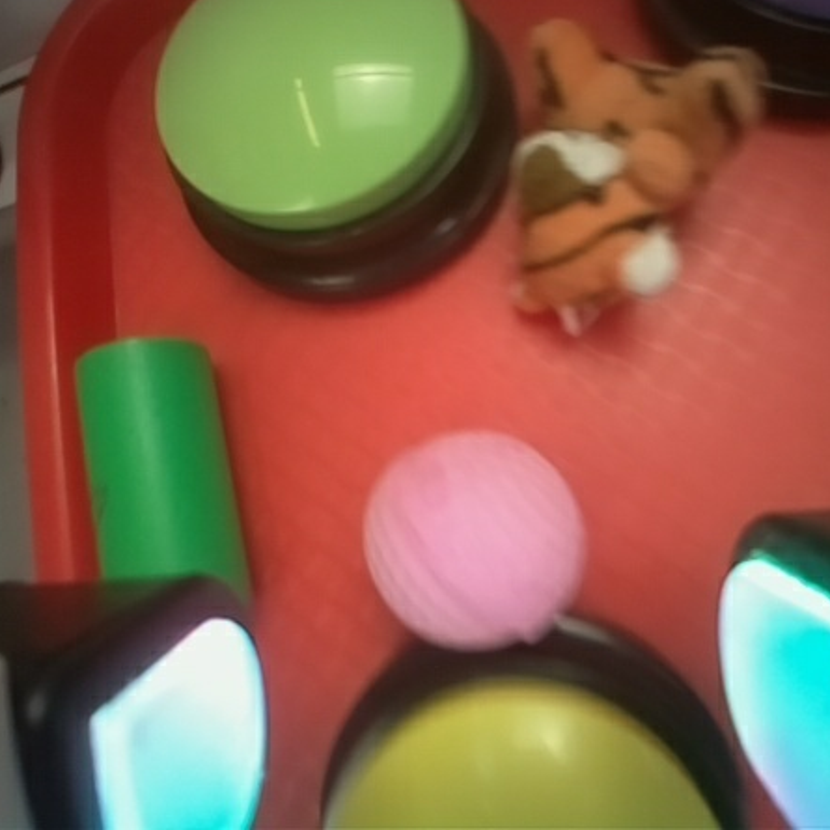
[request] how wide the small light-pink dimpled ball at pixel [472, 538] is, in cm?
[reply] Roughly 4.1 centimeters.
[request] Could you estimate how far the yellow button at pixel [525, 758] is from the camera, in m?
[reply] Estimated at 0.100 meters.
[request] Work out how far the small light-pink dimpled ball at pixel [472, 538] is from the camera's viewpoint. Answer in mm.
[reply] About 107 millimeters from the camera.
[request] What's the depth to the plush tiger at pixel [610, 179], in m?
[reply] Approximately 0.119 meters.
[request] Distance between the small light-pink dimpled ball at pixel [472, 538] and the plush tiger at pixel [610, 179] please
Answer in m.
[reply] I'd say 0.072 meters.
